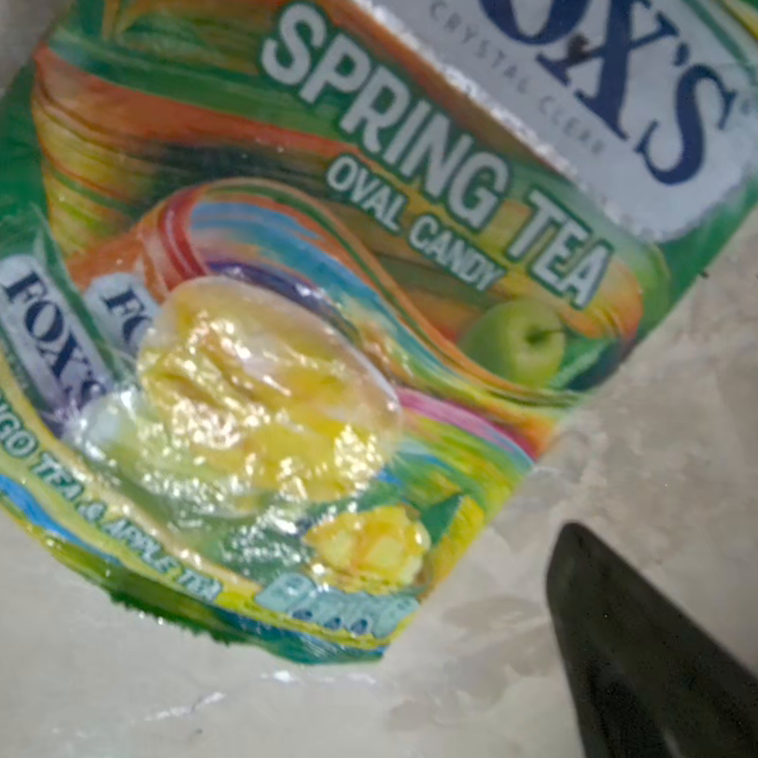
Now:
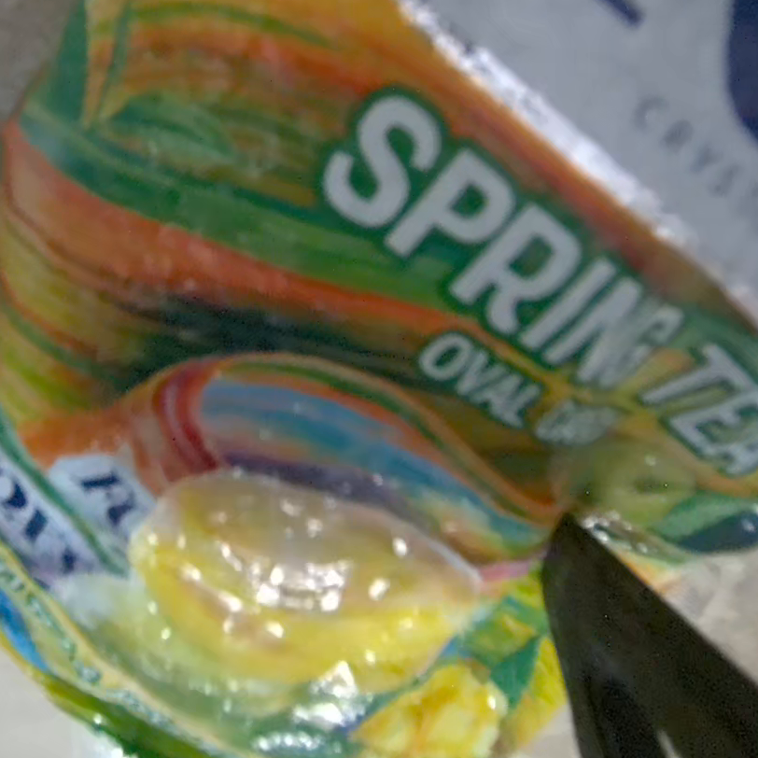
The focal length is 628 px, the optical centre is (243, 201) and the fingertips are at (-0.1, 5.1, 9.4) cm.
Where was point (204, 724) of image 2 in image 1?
[188, 538]
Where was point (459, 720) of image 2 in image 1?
[392, 549]
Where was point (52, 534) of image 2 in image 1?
[78, 361]
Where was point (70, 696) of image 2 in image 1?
[73, 556]
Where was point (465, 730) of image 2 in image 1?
[395, 559]
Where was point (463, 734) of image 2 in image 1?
[394, 562]
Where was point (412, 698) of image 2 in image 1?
[354, 522]
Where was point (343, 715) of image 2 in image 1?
[297, 521]
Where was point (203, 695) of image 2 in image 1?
[190, 503]
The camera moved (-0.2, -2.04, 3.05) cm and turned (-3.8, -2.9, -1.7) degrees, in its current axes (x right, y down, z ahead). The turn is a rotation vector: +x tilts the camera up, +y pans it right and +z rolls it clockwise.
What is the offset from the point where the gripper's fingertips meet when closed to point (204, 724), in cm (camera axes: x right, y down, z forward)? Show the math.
In image 1: (188, 538)
Lens distortion: small
Corrected for the turn = (188, 538) rotated by (3.8, 2.9, 1.7) degrees = (212, 484)
Disparity in y = 484 − 724 = -240 px
Pixels from centre = 484 − 201 = 283 px
Depth = (focal length × move down − pixels from centre × move ahead) / disparity = (628 × (-2.04) − 283 × 3.05) / (-240) = (-1281.12 − 863.15) / (-240) = -2144.27 / (-240) = 8.9 cm
Right of the camera ≈ -0.5 cm
Down from the camera ≈ 7.0 cm
Offset = (right, down, depth) − fingertips = (-0.5, 7.0, 8.9) − (-0.1, 5.1, 9.4) = (-0.4, 1.9, -0.5) cm
If I closed now, would that point be between the fingertips? maybe
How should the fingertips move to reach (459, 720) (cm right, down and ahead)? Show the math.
In image 1: (392, 549)
Lens distortion: small
Corrected for the turn = (392, 549) rotated by (3.8, 2.9, 1.7) degrees = (411, 505)
Disparity in y = 505 − 720 = -215 px
Pixels from centre = 505 − 201 = 304 px
Depth = (focal length × move down − pixels from centre × move ahead) / disparity = (628 × (-2.04) − 304 × 3.05) / (-215) = (-1281.12 − 927.2) / (-215) = -2208.32 / (-215) = 10.3 cm
Right of the camera ≈ 3.6 cm
Down from the camera ≈ 8.0 cm
Offset = (right, down, depth) − fingertips = (3.6, 8.0, 10.3) − (-0.1, 5.1, 9.4) = (3.7, 2.9, 0.9) cm
If I closed now, would that point be between the fingertips? no
